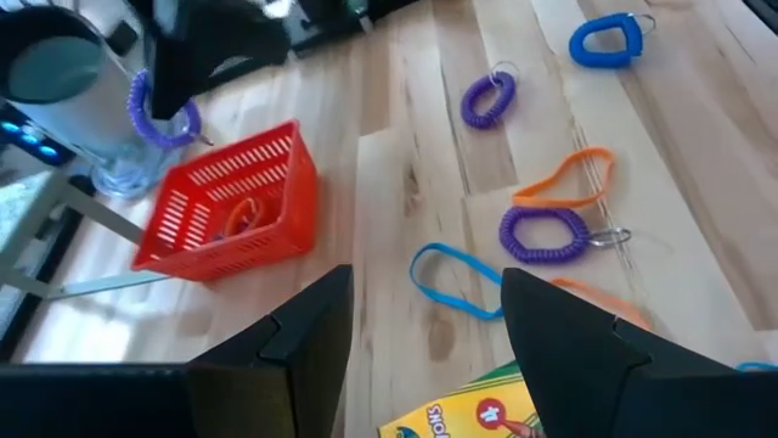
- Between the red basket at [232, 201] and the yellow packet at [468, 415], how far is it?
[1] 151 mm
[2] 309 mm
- [2]
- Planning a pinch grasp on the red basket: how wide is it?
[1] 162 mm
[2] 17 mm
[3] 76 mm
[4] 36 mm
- [1]
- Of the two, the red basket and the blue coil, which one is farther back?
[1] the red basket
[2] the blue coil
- [1]
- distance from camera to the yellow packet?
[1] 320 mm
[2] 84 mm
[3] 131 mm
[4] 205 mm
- [4]
